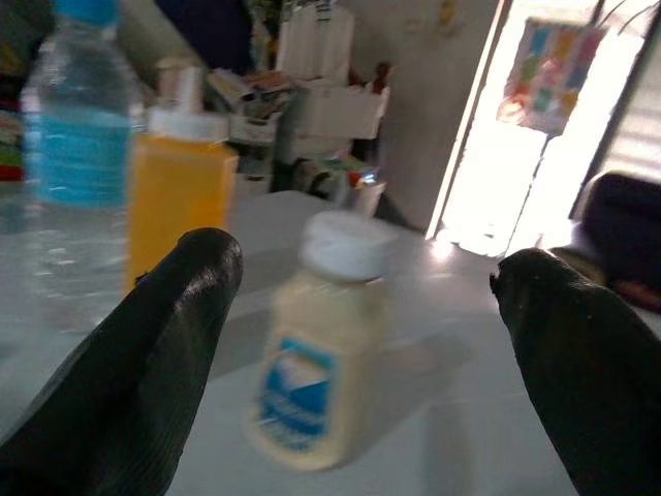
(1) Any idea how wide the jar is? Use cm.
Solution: Roughly 5.3 cm.
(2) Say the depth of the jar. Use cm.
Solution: Roughly 19.3 cm.
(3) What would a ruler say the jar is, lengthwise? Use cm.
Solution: Roughly 13.8 cm.
